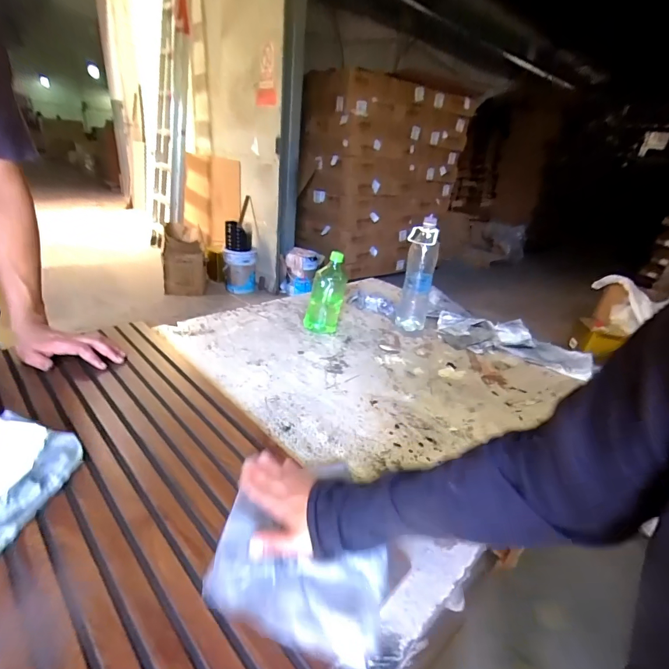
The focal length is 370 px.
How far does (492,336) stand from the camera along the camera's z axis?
1.019 metres

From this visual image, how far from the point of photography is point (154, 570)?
0.388 meters

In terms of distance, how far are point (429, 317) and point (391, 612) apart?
853 mm

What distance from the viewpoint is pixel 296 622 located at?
0.359 meters

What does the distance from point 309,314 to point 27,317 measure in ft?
1.856

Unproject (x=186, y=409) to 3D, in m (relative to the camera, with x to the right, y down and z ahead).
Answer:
(-0.246, 0.125, 0.616)

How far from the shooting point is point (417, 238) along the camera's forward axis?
0.953 m

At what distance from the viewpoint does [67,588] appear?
37.0 cm

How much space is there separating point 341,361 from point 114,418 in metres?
0.450

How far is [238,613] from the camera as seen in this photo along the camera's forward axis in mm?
358

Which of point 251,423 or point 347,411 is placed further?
point 347,411

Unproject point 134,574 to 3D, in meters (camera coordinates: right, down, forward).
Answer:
(-0.205, 0.246, 0.380)

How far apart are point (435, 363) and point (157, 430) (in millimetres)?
608

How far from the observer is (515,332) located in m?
1.027

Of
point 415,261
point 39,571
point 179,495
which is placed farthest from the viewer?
point 415,261

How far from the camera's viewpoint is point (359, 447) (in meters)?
0.605

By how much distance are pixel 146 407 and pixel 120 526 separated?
0.225 m

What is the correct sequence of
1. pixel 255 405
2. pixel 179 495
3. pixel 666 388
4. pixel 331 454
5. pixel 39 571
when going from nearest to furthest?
pixel 666 388 → pixel 39 571 → pixel 179 495 → pixel 331 454 → pixel 255 405

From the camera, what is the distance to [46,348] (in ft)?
2.168

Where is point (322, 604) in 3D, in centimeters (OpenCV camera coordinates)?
(-1.2, 26.7, 36.7)

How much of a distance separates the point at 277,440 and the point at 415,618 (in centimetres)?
29.8

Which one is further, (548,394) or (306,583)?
(548,394)

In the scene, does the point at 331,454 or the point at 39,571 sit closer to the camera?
the point at 39,571
